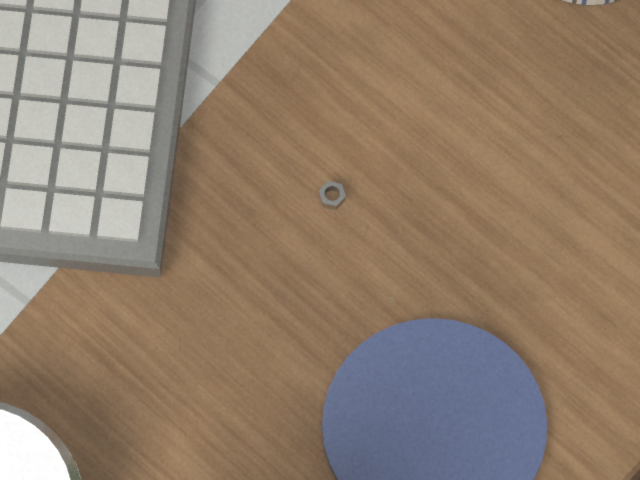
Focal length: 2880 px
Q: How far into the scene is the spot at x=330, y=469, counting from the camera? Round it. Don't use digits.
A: One hundred eleven centimetres
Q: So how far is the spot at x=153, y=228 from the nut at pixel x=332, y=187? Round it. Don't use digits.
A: Seven centimetres
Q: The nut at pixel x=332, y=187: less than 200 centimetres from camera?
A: Yes
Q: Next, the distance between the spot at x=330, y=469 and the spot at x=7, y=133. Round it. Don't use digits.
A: Nineteen centimetres
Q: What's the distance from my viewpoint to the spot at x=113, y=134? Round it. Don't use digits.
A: One hundred fourteen centimetres
